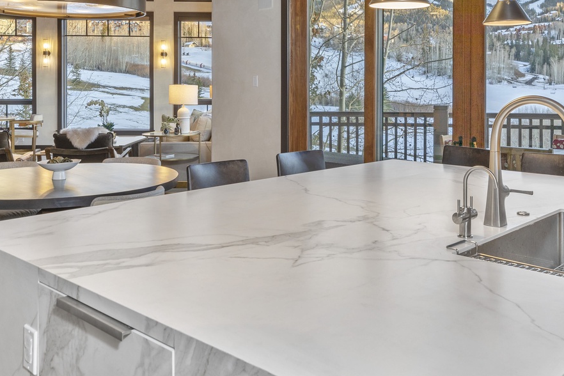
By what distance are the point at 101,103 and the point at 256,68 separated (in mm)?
7318

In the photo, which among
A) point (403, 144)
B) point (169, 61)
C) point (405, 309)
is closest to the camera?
point (405, 309)

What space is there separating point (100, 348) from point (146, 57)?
11.2 meters

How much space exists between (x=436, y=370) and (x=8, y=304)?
43.0 inches

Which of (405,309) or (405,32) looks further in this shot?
(405,32)

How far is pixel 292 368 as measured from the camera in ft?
2.84

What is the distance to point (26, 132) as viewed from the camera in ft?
39.2

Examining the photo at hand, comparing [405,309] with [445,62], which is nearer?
[405,309]

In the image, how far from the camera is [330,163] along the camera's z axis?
5.11 meters

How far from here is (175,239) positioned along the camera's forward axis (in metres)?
1.58

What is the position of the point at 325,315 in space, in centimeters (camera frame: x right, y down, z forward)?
(8, 22, 105)

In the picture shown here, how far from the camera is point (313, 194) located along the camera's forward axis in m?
2.22

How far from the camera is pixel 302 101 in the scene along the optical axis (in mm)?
5207

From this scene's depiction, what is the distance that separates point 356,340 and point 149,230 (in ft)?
2.88

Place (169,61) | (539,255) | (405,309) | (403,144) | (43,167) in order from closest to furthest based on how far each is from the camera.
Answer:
(405,309) → (539,255) → (43,167) → (403,144) → (169,61)

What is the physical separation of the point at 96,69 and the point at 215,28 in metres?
6.77

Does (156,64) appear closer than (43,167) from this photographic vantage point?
No

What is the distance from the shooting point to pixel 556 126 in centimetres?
376

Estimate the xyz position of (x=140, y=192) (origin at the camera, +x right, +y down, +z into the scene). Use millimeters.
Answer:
(-757, 18, 3259)

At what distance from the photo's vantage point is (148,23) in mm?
11667

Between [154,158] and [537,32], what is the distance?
3.08m

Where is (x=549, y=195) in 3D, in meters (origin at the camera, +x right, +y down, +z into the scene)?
(0.99, 0.03, 2.14)

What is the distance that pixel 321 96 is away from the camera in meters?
5.09
